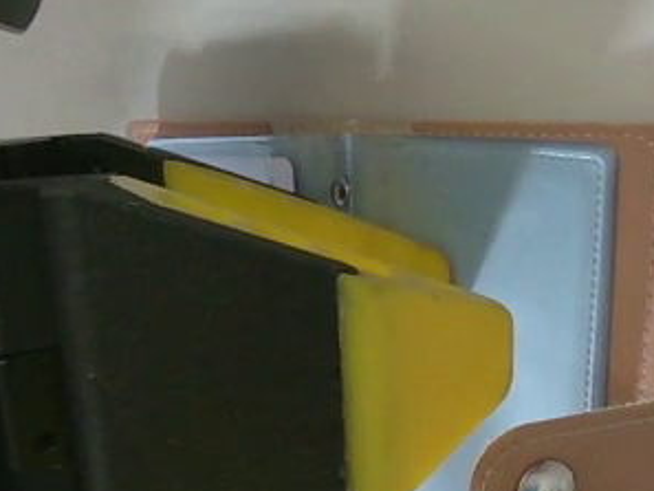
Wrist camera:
* **camera-to-spot at <439, 247> distance (centimeters):** 18
* **depth to the spot at <366, 289> (centimeters):** 11
* **less depth (the spot at <582, 245> vs the spot at <256, 100>):** spot at <582, 245>
* **camera range to the spot at <203, 315> (centimeters):** 10
* **the spot at <304, 258> distance from viewpoint (centimeters):** 11
